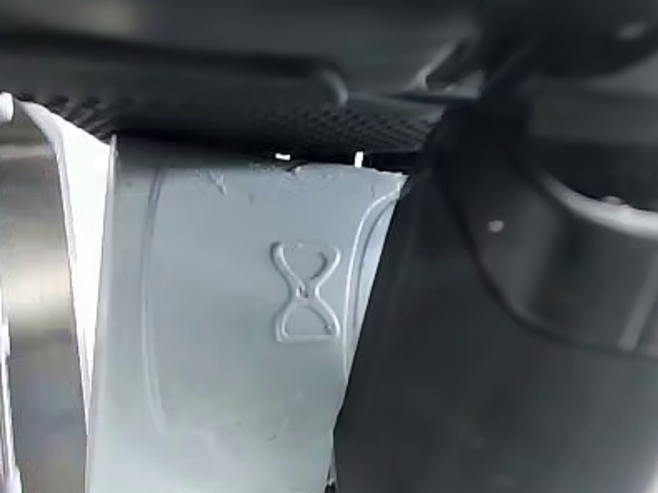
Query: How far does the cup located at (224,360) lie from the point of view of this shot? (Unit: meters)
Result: 0.075
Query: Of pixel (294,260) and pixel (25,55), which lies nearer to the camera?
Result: pixel (25,55)
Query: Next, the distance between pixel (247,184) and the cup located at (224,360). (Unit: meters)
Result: 0.028
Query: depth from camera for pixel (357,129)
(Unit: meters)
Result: 0.069
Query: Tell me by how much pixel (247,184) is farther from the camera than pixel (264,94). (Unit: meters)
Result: 0.022
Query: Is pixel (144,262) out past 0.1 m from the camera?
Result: No
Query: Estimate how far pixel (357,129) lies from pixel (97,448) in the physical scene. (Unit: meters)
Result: 0.063
